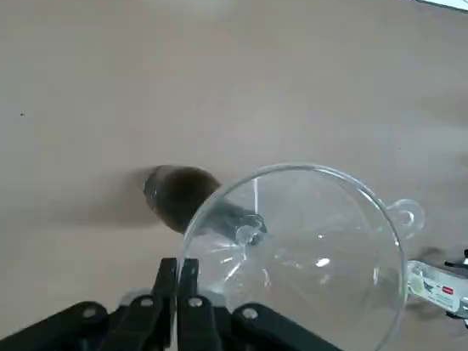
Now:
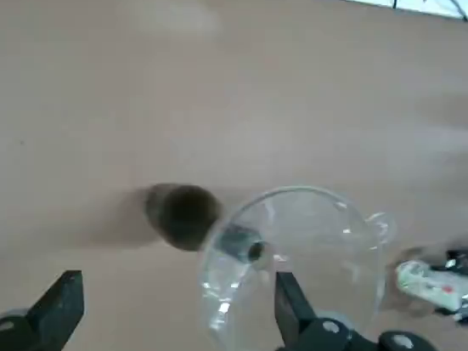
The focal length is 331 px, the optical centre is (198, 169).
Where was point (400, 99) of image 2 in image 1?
[413, 93]
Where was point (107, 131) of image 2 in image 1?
[110, 108]
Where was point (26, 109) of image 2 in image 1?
[28, 80]
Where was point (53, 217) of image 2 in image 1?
[51, 194]
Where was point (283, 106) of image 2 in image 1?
[292, 93]
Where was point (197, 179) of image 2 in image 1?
[200, 163]
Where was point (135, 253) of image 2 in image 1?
[133, 235]
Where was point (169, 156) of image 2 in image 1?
[172, 138]
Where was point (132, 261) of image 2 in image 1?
[130, 243]
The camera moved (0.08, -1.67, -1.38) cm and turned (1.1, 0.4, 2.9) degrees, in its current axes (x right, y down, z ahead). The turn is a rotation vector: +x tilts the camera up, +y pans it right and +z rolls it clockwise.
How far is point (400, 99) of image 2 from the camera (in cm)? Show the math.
In image 1: (413, 93)
Lens distortion: small
Without the rotation = (413, 93) rotated by (-1.1, -0.4, -2.9) degrees = (405, 89)
Parallax in y = 89 - 99 = -10 px
Pixels from centre = 89 - 169 = -80 px
Depth = (focal length · move down - pixels from centre · move ahead) / parallax = (331 · (-1.67) - (-80) · (-1.38)) / (-10) = (-552.77 - 110.4) / (-10) = -663.17 / (-10) = 66.3 cm
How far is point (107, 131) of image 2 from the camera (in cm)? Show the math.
In image 1: (110, 108)
Lens distortion: small
Without the rotation = (110, 108) rotated by (-1.1, -0.4, -2.9) degrees = (105, 119)
Parallax in y = 119 - 131 = -12 px
Pixels from centre = 119 - 169 = -50 px
Depth = (focal length · move down - pixels from centre · move ahead) / parallax = (331 · (-1.67) - (-50) · (-1.38)) / (-12) = (-552.77 - 69) / (-12) = -621.77 / (-12) = 51.8 cm
